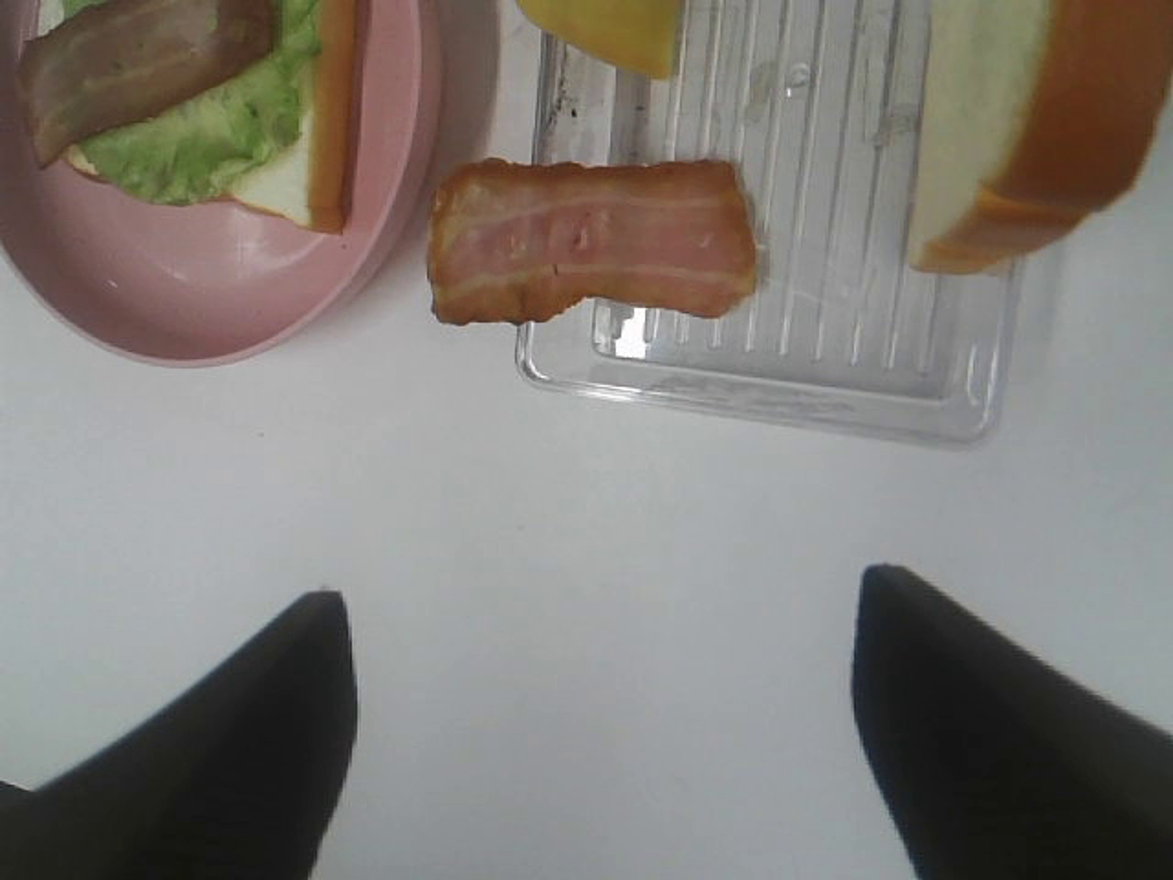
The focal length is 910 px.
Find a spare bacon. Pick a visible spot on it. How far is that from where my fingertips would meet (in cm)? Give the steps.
Where the fingertips would meet: at (588, 643), depth ~ 12.0 cm
Spare bacon: at (591, 241), depth ~ 28.8 cm
Forward = object depth - fingertip depth = 28.8 - 12.0 = 16.8 cm
Right of the fingertips ~ 0.1 cm
Down from the fingertips ~ -8.3 cm
Straight-line distance = sqrt(forward**2 + right**2 + down**2) = sqrt(16.8**2 + 0.1**2 + (-8.3)**2) = 18.7 cm
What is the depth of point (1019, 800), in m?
0.080
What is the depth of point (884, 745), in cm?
11.0
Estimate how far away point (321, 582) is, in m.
0.362
